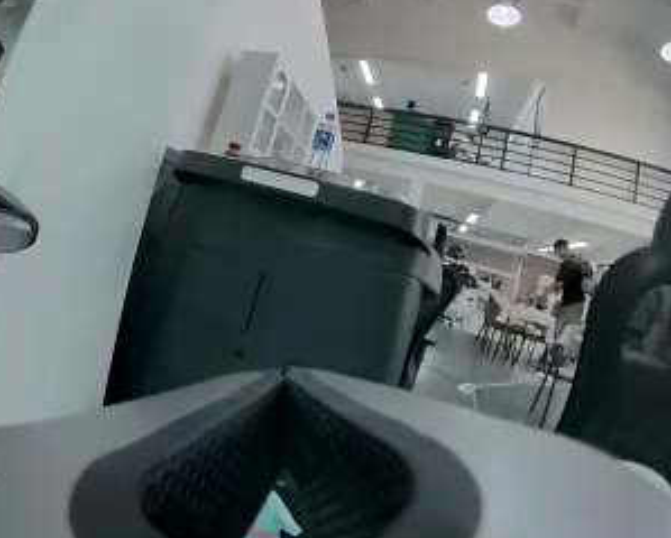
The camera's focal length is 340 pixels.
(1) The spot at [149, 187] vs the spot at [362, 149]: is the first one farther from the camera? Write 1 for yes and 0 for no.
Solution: 0
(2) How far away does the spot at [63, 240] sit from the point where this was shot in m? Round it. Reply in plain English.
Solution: I'd estimate 0.4 metres.
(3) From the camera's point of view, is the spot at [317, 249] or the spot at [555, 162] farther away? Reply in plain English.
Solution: I'd go with the spot at [555, 162].
